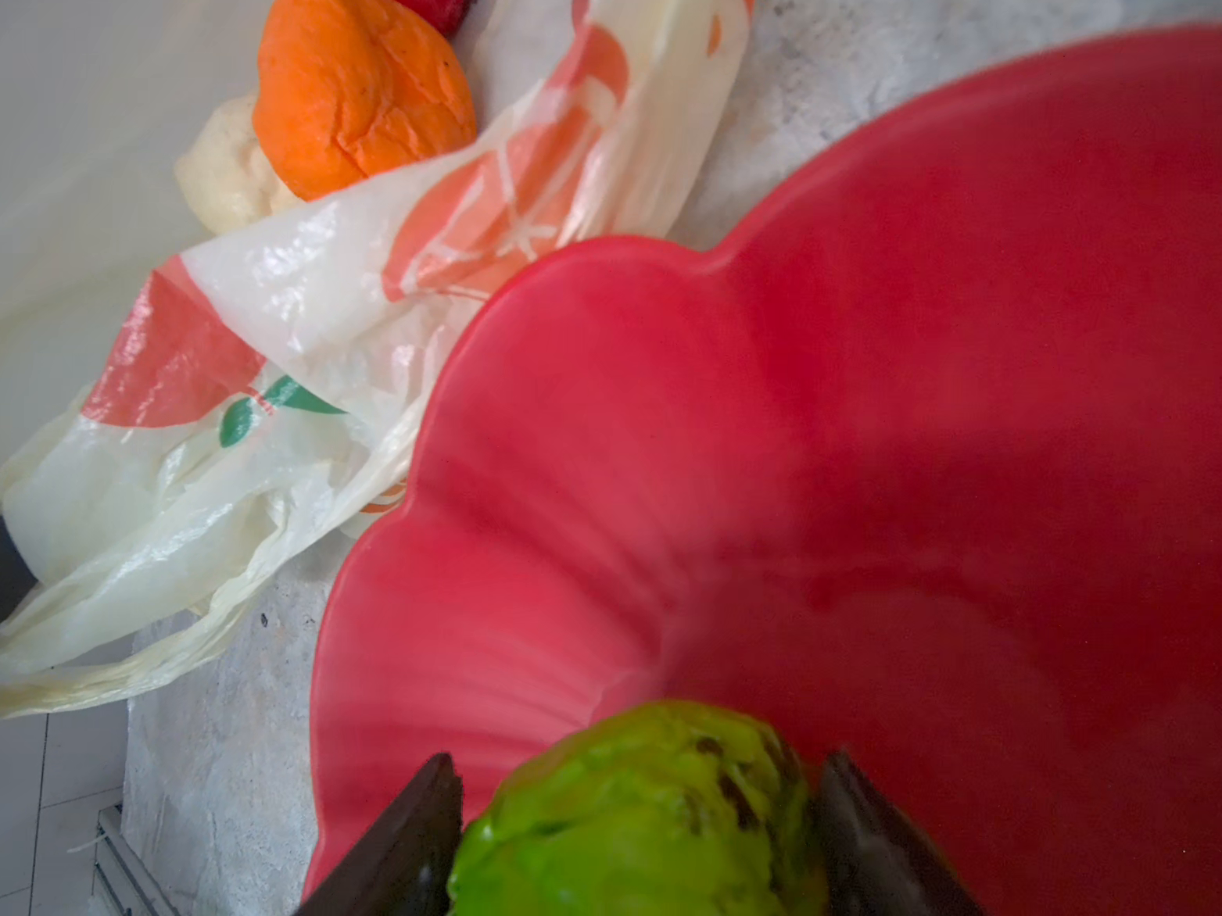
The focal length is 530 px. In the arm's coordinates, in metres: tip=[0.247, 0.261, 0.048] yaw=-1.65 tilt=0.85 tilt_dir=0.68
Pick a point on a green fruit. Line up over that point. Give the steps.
Green fruit: pixel (645, 816)
Where the gripper would land: (644, 772)
Error right in the image ≈ 0.017 m
Error up in the image ≈ 0.005 m (measured parallel to the ground, though from here the point appears below the landing spot)
Image right, in the arm's axes = (cos(yaw), sin(yaw)) = (cos(-1.65), sin(-1.65)) = (-0.079, -0.997)
Image up, in the arm's axes = (-sin(yaw), cos(yaw)) = (0.997, -0.079)
Move = error right × image right + error up × image up = 0.017 × (-0.079, -0.997) + 0.005 × (0.997, -0.079) = (0.004, -0.017) m
Goal = tip + move = (0.247, 0.261) + (0.004, -0.017) = (0.251, 0.244) m
Length of the move = √(0.004² + (-0.017)²) = 0.017 m
Lined up already (within 0.02 m)? 0.017 < 0.02, so yes
